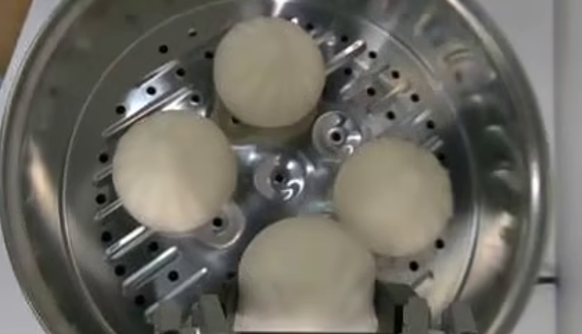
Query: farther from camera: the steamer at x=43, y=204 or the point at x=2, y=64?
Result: The point at x=2, y=64.
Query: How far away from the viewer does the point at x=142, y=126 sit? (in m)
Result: About 0.273m.
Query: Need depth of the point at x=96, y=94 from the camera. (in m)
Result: About 0.310m.
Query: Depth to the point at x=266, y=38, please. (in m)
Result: About 0.293m.
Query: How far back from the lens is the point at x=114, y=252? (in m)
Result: About 0.287m.
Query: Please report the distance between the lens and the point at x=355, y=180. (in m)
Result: About 0.283m.
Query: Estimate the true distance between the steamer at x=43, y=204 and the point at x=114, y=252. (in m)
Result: About 0.053m.
